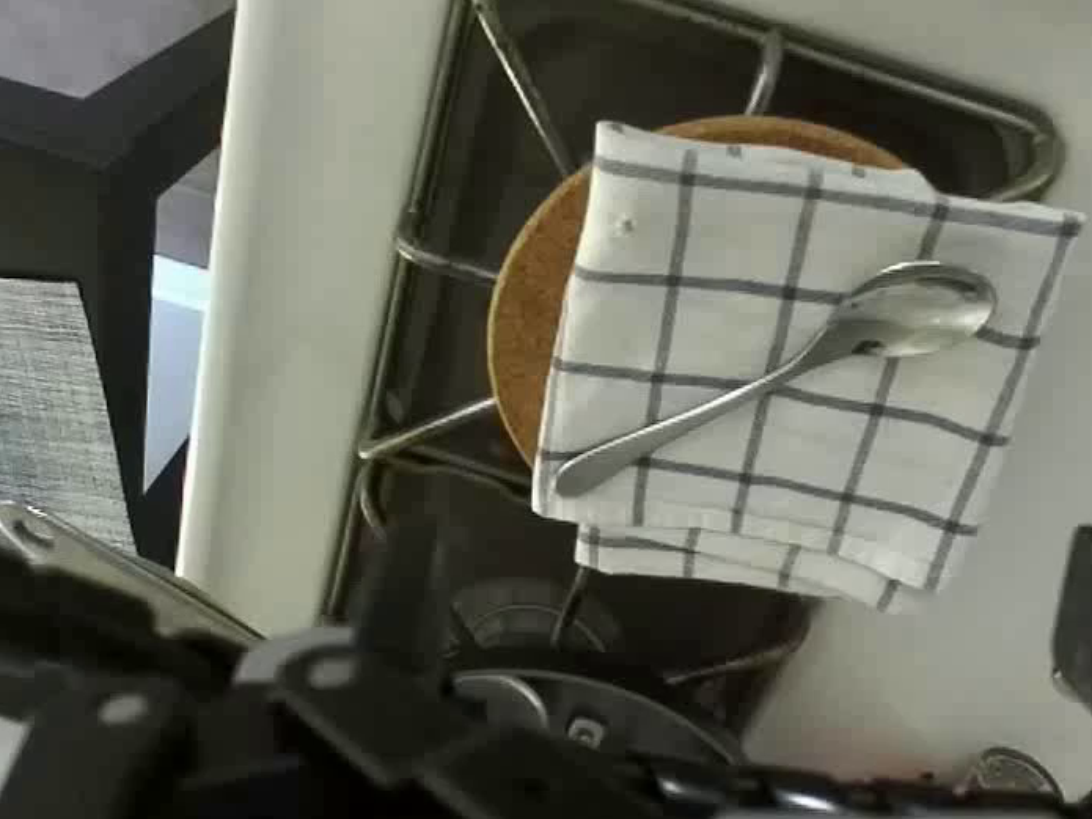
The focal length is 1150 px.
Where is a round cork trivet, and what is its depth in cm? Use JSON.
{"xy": [535, 271], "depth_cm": 40.7}
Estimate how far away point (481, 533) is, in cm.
53.9
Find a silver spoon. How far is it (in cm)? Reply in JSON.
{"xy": [919, 307], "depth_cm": 35.6}
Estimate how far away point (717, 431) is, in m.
0.414
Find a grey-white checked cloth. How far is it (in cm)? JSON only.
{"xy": [820, 495], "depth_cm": 42.0}
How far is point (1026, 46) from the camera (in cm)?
38.3
